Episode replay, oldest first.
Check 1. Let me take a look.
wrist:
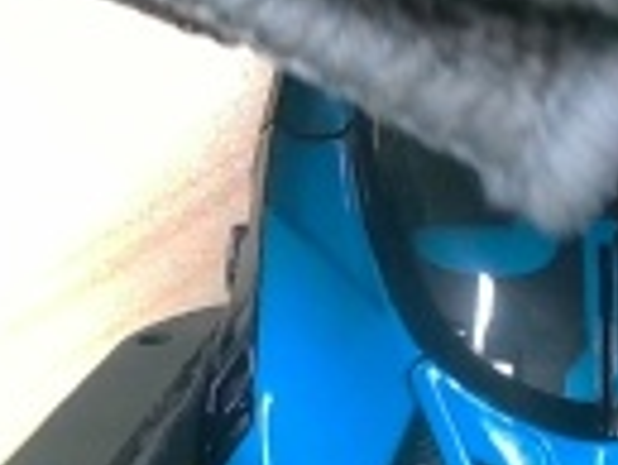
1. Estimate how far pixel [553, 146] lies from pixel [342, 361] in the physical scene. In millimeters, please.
about 25 millimeters
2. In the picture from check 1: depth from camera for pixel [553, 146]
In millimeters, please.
about 61 millimeters
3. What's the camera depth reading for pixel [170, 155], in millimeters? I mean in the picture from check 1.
about 136 millimeters
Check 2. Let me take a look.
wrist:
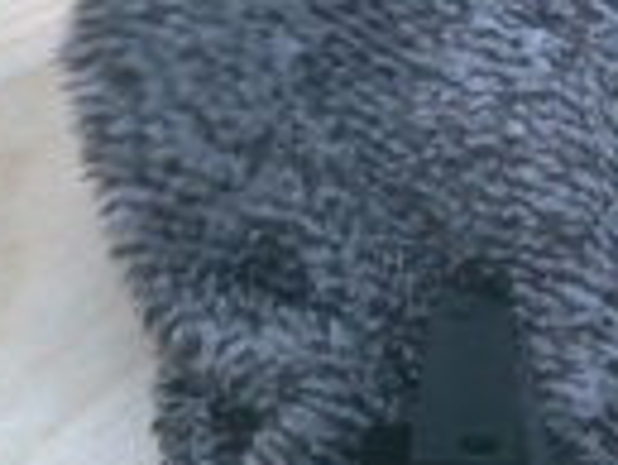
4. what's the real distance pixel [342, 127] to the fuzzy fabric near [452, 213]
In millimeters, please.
about 13 millimeters
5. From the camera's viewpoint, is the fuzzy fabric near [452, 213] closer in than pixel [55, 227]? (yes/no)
yes
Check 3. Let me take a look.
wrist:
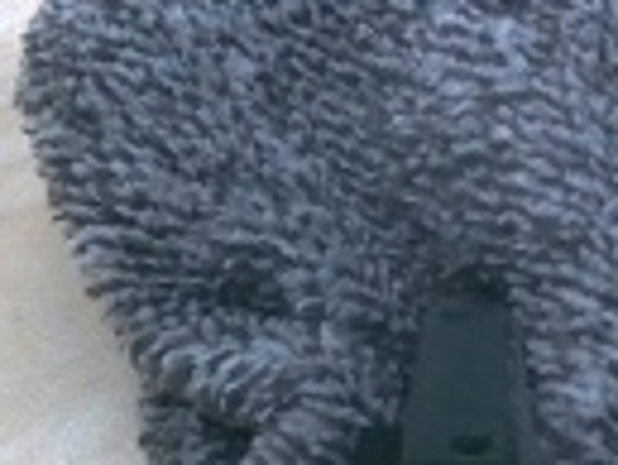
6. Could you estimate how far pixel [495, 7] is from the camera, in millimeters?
about 94 millimeters
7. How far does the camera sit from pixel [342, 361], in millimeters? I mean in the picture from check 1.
about 78 millimeters
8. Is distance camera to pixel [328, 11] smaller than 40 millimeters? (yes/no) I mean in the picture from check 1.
no
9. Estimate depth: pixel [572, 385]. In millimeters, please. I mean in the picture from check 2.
about 79 millimeters
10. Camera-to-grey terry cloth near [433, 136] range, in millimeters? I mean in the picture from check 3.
about 91 millimeters
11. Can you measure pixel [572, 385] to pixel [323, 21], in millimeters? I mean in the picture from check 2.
about 40 millimeters
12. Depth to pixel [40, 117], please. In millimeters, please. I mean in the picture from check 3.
about 102 millimeters
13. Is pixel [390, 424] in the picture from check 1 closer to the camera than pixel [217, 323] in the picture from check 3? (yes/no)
yes
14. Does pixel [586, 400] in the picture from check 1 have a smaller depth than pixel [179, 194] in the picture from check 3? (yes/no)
yes
